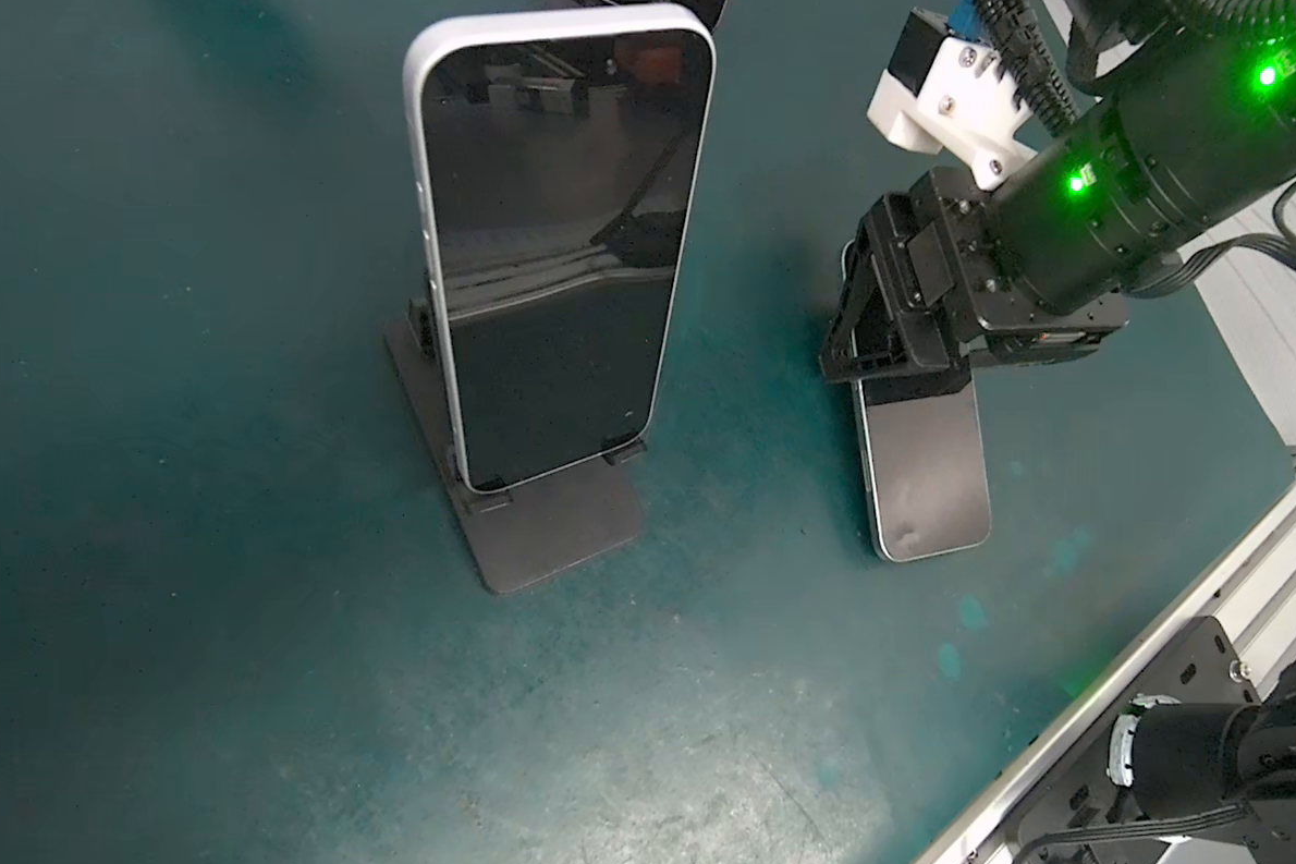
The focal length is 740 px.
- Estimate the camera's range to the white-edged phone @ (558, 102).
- Around 16.3 cm.
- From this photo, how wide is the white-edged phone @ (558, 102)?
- Somewhere near 7.1 cm.
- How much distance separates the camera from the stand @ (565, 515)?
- Close to 30.3 cm.
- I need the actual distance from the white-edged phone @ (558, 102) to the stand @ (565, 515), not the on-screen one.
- My estimate is 16.6 cm.
